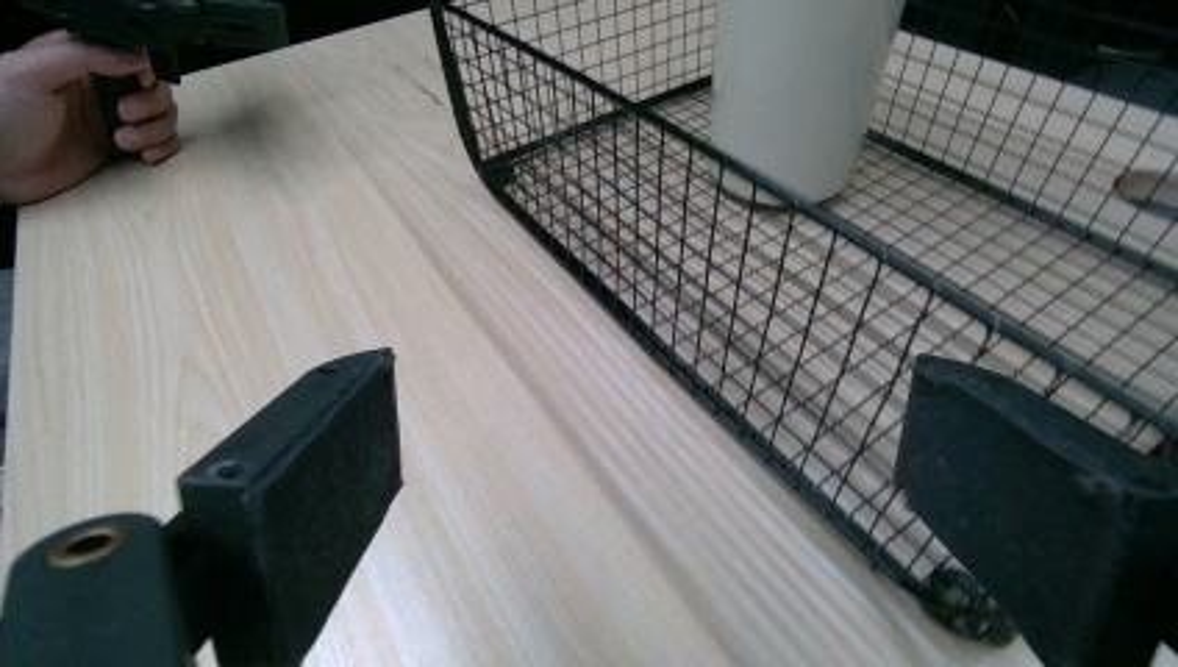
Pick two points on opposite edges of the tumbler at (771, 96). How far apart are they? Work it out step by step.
True span ≈ 7.5 cm
Edge pixels: (711, 94), (875, 102)
Span in pixels = √((875 − 711)² + (102 − 94)²) = 164 px
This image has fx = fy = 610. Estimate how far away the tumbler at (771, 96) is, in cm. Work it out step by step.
Distance = focal length × true span / span in pixels = 610 × 7.5 / 164 = 27.9 cm
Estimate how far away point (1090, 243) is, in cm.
28.5
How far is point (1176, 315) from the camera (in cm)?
25.1
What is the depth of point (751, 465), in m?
0.219
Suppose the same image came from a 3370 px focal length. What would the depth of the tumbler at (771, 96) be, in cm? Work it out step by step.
Distance = focal length × true span / span in pixels = 3370 × 7.5 / 164 = 154.1 cm
